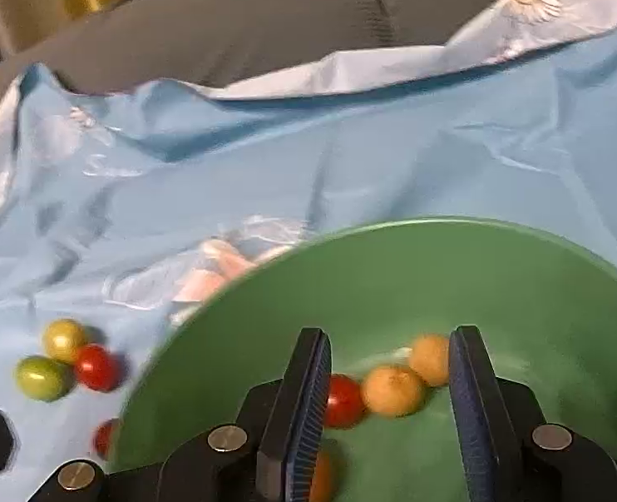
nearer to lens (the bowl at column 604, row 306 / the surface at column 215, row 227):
bowl at column 604, row 306
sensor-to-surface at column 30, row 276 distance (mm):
435
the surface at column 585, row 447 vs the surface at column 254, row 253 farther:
surface at column 254, row 253
